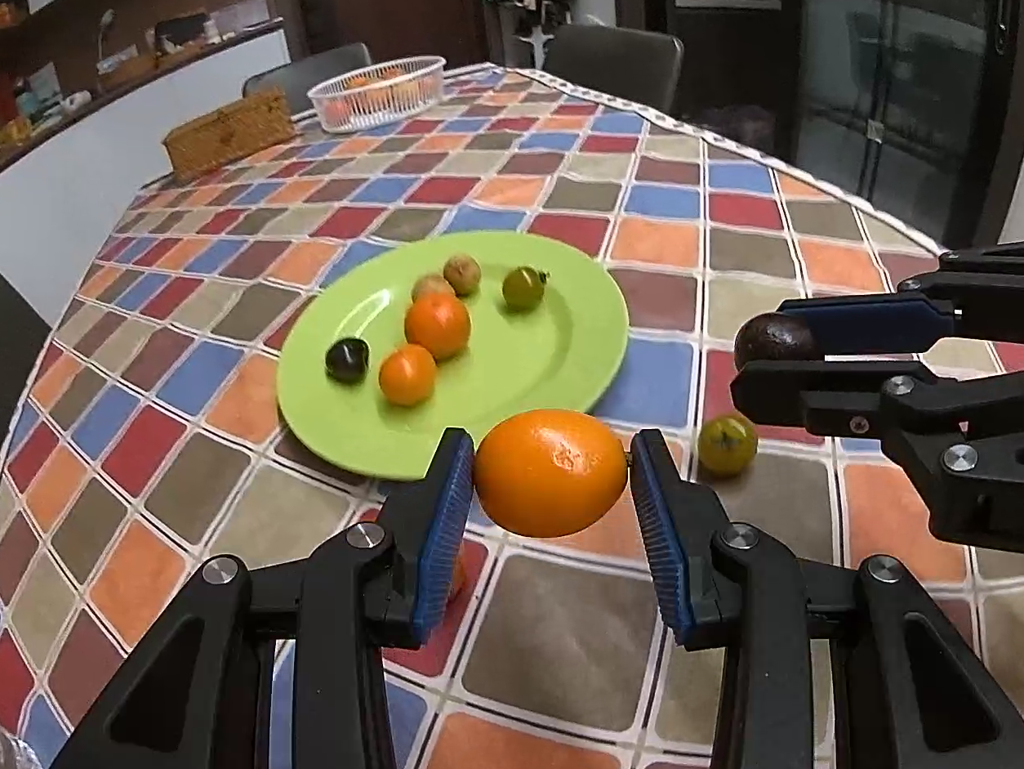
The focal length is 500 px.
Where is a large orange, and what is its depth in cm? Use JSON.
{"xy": [549, 468], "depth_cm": 10.7}
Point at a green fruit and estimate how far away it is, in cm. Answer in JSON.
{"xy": [523, 288], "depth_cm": 31.7}
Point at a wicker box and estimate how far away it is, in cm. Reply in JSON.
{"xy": [255, 122], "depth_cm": 75.4}
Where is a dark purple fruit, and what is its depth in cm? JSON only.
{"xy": [772, 336], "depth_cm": 13.7}
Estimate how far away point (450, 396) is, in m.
0.274
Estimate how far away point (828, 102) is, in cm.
121.2
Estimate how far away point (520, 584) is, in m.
0.190
